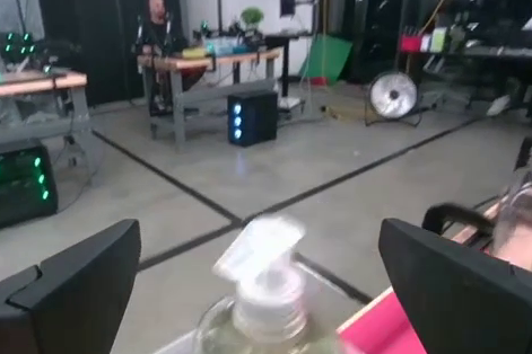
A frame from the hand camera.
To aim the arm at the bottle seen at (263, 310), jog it 0.005 m to the right and 0.054 m down.
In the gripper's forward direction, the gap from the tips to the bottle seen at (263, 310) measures 0.032 m.
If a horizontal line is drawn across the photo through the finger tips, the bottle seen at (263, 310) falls below it.
